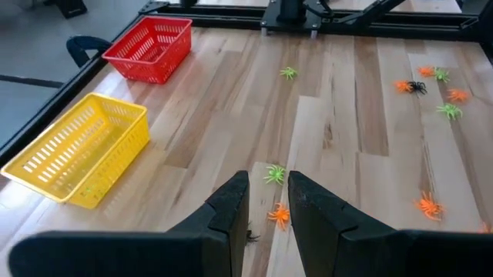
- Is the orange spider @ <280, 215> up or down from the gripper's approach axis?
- down
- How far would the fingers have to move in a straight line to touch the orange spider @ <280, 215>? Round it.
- about 8 in
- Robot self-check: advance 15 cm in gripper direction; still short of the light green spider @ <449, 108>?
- yes
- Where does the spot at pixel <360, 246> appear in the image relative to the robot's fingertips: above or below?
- below
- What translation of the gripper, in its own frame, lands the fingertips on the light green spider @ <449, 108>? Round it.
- right: 12 in, then down: 1 in, then forward: 11 in
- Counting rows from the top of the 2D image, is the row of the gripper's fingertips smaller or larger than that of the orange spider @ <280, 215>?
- smaller
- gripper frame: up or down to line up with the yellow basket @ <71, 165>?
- down
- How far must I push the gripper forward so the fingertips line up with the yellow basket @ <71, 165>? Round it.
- about 9 in
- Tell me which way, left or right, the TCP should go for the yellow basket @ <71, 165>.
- left
